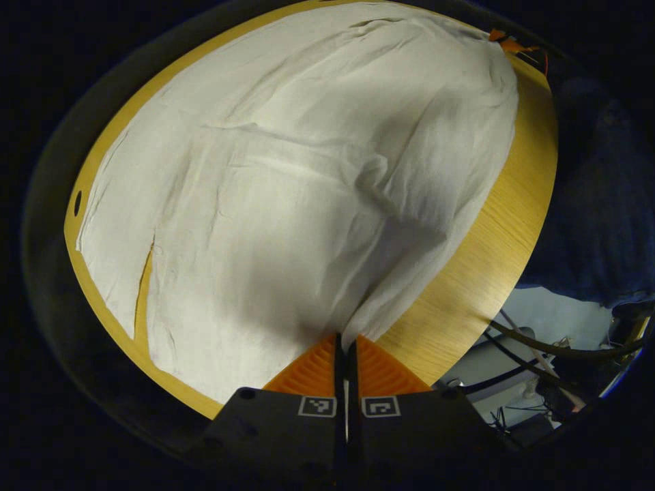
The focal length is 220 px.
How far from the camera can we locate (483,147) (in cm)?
11.1

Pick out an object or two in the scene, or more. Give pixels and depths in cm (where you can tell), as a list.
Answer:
- yellow wooden table (490, 259): 11.9 cm
- narrow slit (145, 280)

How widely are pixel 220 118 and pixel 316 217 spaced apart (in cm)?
13.4

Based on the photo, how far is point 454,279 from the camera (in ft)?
0.402

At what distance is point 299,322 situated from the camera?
5.24 inches

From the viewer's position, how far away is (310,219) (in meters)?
0.130

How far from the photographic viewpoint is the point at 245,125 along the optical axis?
0.442 ft

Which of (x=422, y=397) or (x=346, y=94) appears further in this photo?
(x=346, y=94)

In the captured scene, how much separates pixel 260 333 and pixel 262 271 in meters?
0.052

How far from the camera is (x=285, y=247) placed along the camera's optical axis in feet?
0.435

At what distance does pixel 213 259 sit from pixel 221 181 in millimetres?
63

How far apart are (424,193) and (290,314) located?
12.0 cm

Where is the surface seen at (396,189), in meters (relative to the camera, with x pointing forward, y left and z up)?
(0.120, -0.040, 0.038)

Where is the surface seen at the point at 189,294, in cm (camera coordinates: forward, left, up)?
(14.7, 11.2, -4.3)

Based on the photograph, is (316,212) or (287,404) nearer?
(287,404)

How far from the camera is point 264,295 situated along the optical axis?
13.6 centimetres

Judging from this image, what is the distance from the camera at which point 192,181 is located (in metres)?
0.142
